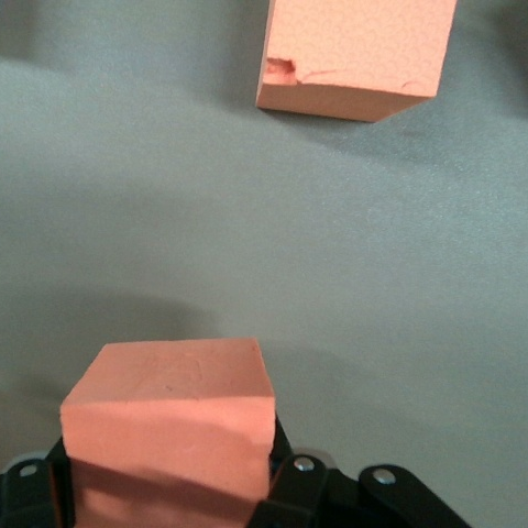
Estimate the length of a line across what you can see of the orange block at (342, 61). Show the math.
Real size ≈ 5.9 cm
Edges: (263, 61), (442, 61)
Apparent size = 442 − 263 = 179 px
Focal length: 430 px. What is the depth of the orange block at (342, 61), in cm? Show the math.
Distance from the camera = focal length × real size / apparent size = 430 × 5.9 / 179 = 14.2 cm
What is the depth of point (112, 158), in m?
0.216
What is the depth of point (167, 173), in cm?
21.5
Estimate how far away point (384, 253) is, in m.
0.213
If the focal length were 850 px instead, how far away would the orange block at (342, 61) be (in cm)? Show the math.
Distance from the camera = focal length × real size / apparent size = 850 × 5.9 / 179 = 28.0 cm
